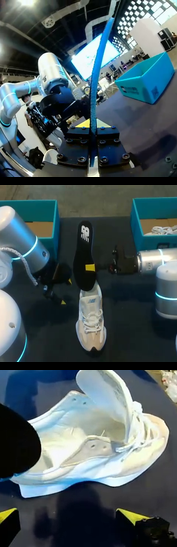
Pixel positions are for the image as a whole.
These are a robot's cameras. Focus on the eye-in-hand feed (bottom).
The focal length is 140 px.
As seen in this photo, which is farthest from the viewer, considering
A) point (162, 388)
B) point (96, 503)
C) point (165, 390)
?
point (165, 390)

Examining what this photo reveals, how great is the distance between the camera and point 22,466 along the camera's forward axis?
3.74 inches

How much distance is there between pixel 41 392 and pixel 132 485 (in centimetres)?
30.9

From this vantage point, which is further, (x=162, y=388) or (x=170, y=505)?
(x=162, y=388)

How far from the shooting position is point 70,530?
0.627 ft

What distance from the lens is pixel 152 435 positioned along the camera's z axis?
7.32 inches

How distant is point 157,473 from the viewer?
239 millimetres

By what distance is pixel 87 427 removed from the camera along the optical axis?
0.20 meters

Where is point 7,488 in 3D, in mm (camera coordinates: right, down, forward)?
(-143, 54, 207)

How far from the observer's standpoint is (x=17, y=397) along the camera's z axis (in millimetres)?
302

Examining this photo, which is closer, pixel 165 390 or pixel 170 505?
pixel 170 505

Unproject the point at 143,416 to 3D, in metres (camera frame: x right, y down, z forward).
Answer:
(0.082, -0.061, 0.182)

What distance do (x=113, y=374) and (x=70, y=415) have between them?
0.322ft

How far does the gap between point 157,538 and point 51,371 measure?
1.531 feet

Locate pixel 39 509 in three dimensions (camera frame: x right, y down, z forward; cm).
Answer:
(-7.8, 8.4, 20.0)

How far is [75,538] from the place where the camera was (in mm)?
186

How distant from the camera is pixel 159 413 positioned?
12.03 inches

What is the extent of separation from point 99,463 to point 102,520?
0.340ft

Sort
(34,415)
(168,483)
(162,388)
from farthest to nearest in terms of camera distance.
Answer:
(162,388)
(34,415)
(168,483)

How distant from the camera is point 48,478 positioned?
0.14m

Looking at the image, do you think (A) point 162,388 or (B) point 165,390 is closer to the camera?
(A) point 162,388

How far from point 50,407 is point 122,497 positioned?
0.24m

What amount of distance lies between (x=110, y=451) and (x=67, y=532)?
14.2 cm
